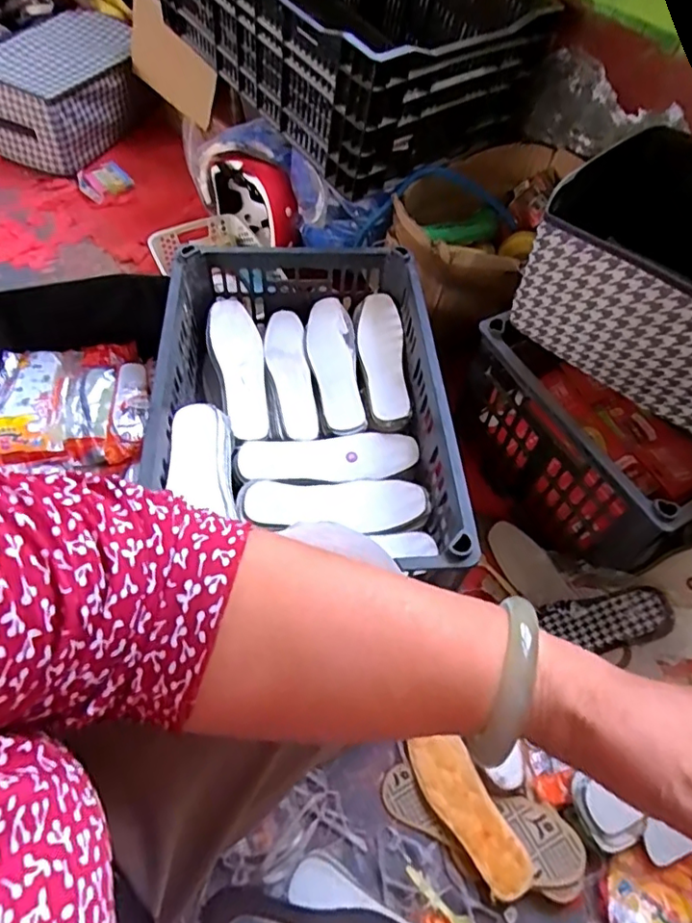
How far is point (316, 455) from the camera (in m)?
0.74
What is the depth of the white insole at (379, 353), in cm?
83.6
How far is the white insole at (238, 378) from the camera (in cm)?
81.6
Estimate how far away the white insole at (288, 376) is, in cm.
83.6
